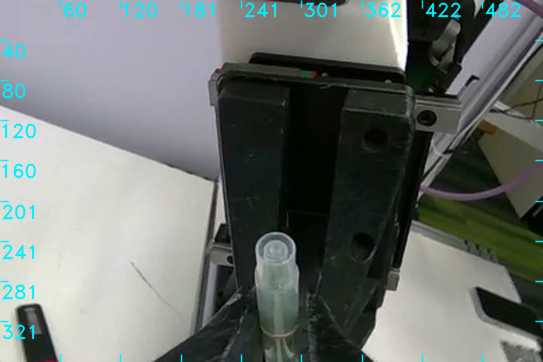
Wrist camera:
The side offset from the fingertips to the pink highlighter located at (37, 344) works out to twenty-five centimetres left.
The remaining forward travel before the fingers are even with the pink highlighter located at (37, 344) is sixteen centimetres.
